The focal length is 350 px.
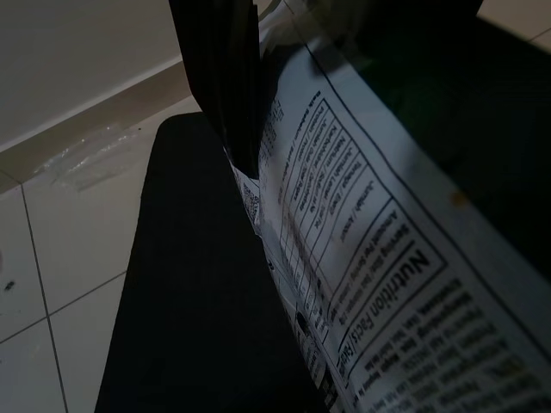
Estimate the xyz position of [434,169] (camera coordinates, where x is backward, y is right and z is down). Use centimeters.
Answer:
(-6.3, 2.9, -0.6)

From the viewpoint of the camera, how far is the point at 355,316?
7.3 centimetres

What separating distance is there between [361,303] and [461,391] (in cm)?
2.2

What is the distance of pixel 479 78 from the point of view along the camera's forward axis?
6.0 centimetres

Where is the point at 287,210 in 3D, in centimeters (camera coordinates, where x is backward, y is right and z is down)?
(-8.1, 0.3, 0.2)

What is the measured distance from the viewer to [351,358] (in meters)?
0.076

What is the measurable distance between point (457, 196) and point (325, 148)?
2.5cm

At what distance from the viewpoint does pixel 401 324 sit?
70 millimetres

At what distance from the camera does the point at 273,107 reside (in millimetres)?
78

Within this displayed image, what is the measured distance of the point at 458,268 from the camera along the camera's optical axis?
0.198 feet

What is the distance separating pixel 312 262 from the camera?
0.253 feet

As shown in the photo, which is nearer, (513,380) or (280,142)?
(513,380)

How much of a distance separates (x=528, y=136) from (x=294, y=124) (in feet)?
0.132

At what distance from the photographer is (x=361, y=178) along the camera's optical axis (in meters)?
0.066

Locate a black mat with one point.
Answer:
(188, 283)

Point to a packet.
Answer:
(362, 259)
